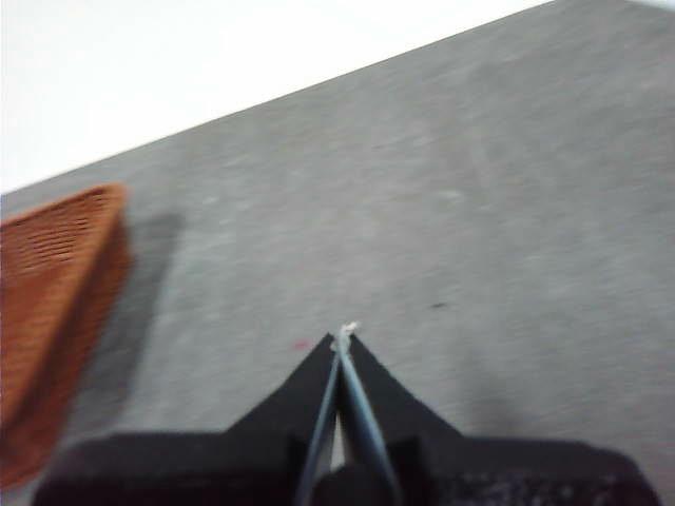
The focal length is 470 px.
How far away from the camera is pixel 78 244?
44.7cm

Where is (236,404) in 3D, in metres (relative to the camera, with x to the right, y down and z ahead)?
(-0.063, 0.088, 0.275)

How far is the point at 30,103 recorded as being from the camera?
665mm

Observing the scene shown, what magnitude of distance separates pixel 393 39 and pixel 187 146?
12.86 inches

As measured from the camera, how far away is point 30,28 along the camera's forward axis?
0.61 metres

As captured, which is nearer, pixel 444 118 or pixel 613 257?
pixel 613 257

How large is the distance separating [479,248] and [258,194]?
9.52 inches

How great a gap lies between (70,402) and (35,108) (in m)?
0.53

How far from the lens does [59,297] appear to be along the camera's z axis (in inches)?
12.25

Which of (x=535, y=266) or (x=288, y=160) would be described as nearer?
(x=535, y=266)

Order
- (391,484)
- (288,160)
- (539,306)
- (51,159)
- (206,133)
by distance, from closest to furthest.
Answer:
(391,484), (539,306), (288,160), (206,133), (51,159)

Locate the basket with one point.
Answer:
(52,295)

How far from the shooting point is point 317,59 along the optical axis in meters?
0.68

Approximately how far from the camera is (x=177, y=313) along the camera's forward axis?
35.7cm

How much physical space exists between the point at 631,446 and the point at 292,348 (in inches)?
7.17

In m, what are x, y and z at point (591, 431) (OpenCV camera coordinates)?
(0.106, 0.078, 0.206)

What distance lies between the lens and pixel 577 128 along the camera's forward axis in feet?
1.29

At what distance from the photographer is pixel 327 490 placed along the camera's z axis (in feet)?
0.23
